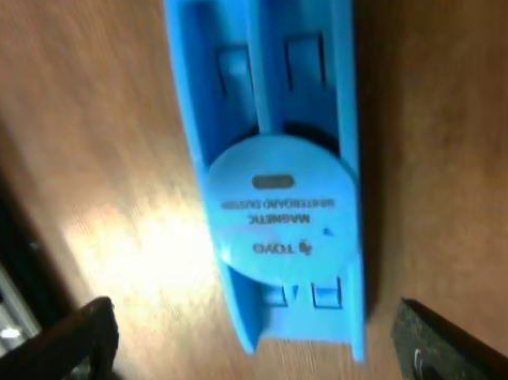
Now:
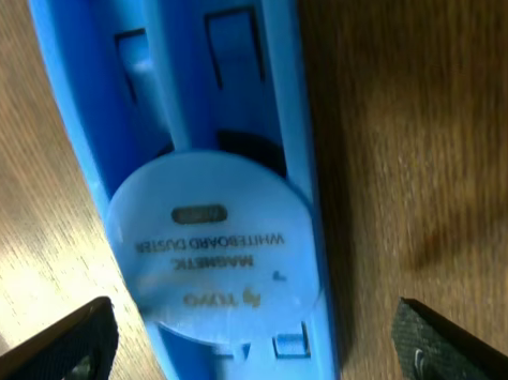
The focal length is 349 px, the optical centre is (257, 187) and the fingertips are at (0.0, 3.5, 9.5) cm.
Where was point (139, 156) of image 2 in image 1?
[226, 138]
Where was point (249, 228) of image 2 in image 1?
[309, 194]
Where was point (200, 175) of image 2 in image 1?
[276, 154]
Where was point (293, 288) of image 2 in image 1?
[337, 242]
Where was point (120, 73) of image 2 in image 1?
[217, 76]
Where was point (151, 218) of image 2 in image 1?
[236, 184]
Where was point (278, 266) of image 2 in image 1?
[328, 224]
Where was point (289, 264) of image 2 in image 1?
[337, 224]
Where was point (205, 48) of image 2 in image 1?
[283, 61]
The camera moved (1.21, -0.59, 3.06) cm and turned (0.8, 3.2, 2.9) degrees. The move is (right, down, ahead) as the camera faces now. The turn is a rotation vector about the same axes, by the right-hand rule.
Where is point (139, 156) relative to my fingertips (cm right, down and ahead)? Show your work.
Same point in image 1: (226, 138)
Lens distortion: small
Corrected for the turn = (226, 138) rotated by (-0.8, -3.2, -2.9) degrees = (204, 145)
Shift in x = 204 − 139 = 65 px
Pixels from centre = 204 − 257 = -53 px
Depth = (focal length × move right − pixels from centre × move ahead) / shift = (349 × 1.21 − (-53) × 3.06) / 65 = (422.29 − (-162.18)) / 65 = 584.47 / 65 = 9.0 cm
Right of the camera = (x − centre x) × depth / focal length = (139 − 257) × 9.0 / 349 = -3.0 cm
Down from the camera = (y − centre y) × depth / focal length = (156 − 187) × 9.0 / 349 = -0.8 cm
Offset = (right, down, depth) − fingertips = (-3.0, -0.8, 9.0) − (0.0, 3.5, 9.5) = (-3.0, -4.3, -0.5) cm
If I closed now, would that point be between the fingertips? no
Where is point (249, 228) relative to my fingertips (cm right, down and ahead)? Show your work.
Same point in image 1: (309, 194)
Lens distortion: small
Corrected for the turn = (309, 194) rotated by (-0.8, -3.2, -2.9) degrees = (290, 197)
Shift in x = 290 − 249 = 41 px
Pixels from centre = 290 − 257 = 33 px
Depth = (focal length × move right − pixels from centre × move ahead) / shift = (349 × 1.21 − 33 × 3.06) / 41 = (422.29 − 100.98) / 41 = 321.31 / 41 = 7.8 cm
Right of the camera = (x − centre x) × depth / focal length = (249 − 257) × 7.8 / 349 = -0.2 cm
Down from the camera = (y − centre y) × depth / focal length = (228 − 187) × 7.8 / 349 = 0.9 cm
Offset = (right, down, depth) − fingertips = (-0.2, 0.9, 7.8) − (0.0, 3.5, 9.5) = (-0.2, -2.6, -1.7) cm
If I closed now, would that point be between the fingertips? no
